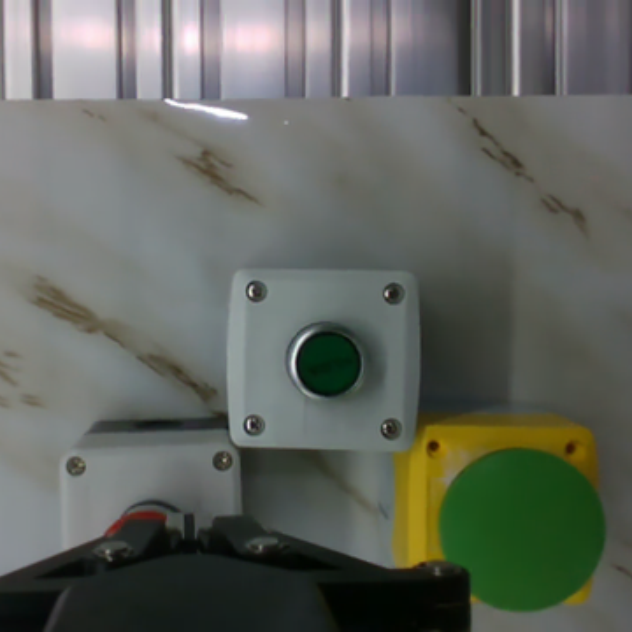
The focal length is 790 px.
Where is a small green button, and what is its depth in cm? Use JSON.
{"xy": [329, 359], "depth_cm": 29.1}
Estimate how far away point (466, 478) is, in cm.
29.2
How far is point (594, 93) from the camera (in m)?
0.37
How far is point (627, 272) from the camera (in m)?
0.37
